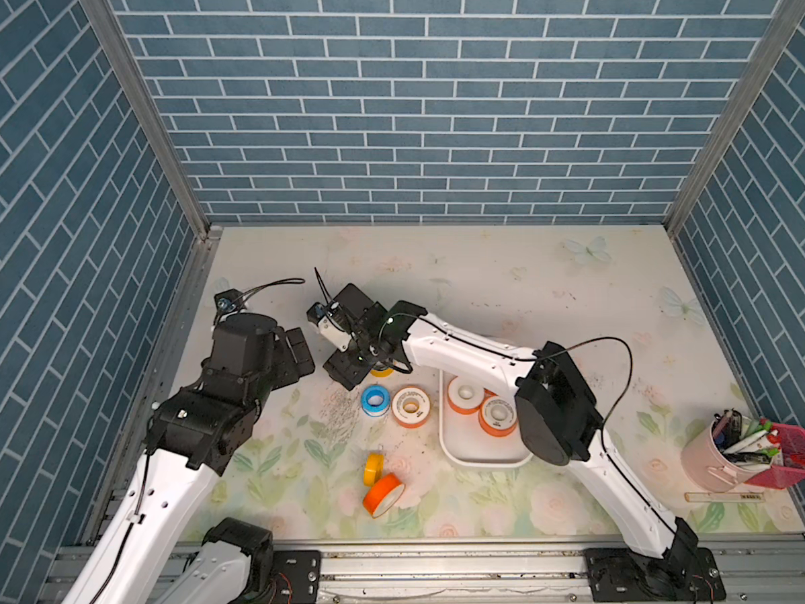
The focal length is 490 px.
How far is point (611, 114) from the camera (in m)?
1.041
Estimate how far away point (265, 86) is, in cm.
98.5
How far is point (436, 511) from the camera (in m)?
0.817
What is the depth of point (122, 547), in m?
0.423
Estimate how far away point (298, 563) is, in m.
0.757
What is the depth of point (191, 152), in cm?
110.8
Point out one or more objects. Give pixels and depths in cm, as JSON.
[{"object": "orange tape roll on edge", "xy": [385, 493], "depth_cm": 77.0}, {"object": "pink basket", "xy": [797, 457], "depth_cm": 80.0}, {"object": "small yellow tape roll", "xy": [373, 467], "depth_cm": 81.5}, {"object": "orange sealing tape", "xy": [410, 406], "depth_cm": 92.6}]
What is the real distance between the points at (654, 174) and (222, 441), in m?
1.079
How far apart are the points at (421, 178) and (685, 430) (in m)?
0.751
